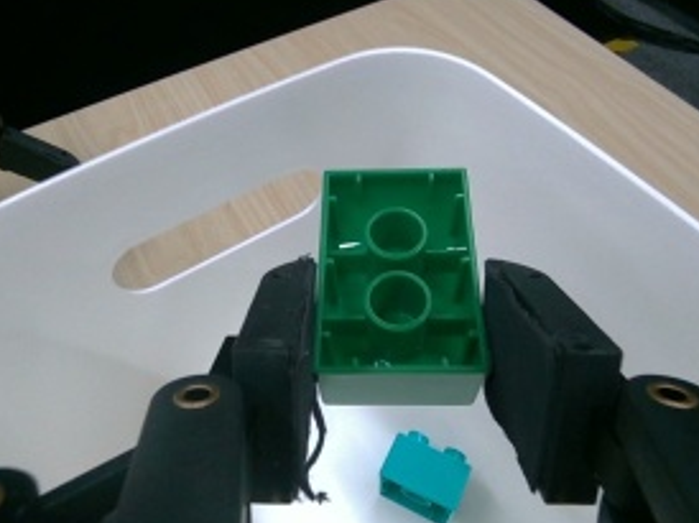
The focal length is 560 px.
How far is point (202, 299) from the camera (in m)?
0.222
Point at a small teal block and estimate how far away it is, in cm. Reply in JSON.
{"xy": [424, 473], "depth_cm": 20.2}
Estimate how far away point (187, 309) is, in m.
0.221
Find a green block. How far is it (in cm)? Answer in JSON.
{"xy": [399, 330], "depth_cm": 9.3}
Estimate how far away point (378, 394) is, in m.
0.098
